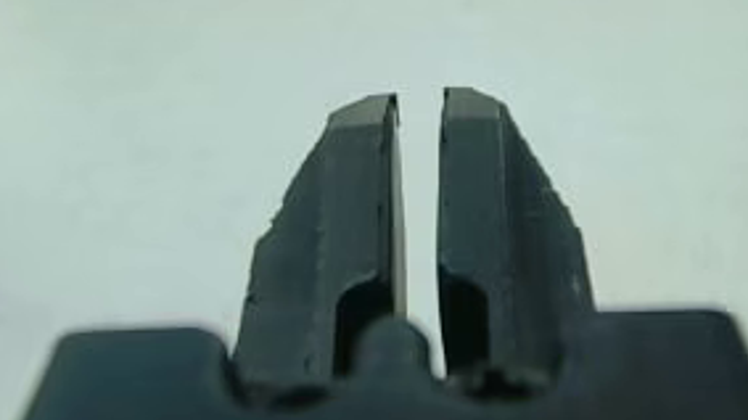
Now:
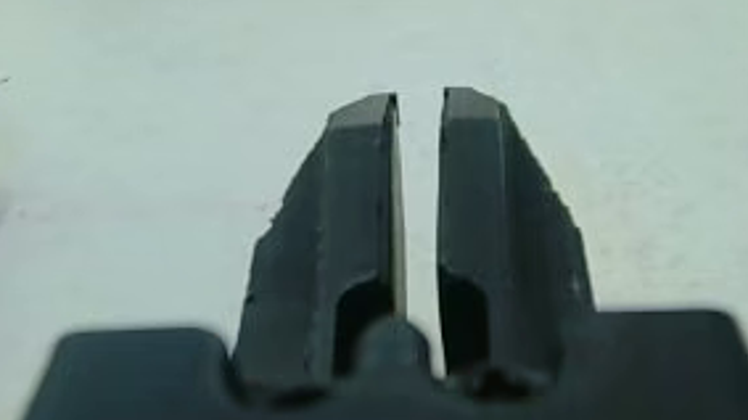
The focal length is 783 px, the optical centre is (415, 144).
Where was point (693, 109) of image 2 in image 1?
[650, 220]
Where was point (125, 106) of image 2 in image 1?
[98, 201]
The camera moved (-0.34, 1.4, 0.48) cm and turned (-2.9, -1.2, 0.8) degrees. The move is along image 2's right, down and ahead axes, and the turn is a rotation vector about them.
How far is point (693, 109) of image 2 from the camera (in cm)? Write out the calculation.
Match in image 1: (650, 220)
Lens distortion: small
Without the rotation = (650, 220) rotated by (2.9, 1.2, -0.8) degrees = (668, 177)
Parallax in y = 177 - 109 = 68 px
Pixels from centre = 177 - 144 = 33 px
Depth = (focal length · move down - pixels from centre · move ahead) / parallax = (783 · 1.4 - 33 · 0.48) / 68 = (1096.2 - 15.84) / 68 = 1080.36 / 68 = 15.9 cm
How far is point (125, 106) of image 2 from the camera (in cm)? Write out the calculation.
Match in image 1: (98, 201)
Lens distortion: small
Without the rotation = (98, 201) rotated by (2.9, 1.2, -0.8) degrees = (118, 165)
Parallax in y = 165 - 106 = 59 px
Pixels from centre = 165 - 144 = 21 px
Depth = (focal length · move down - pixels from centre · move ahead) / parallax = (783 · 1.4 - 21 · 0.48) / 59 = (1096.2 - 10.08) / 59 = 1086.12 / 59 = 18.4 cm
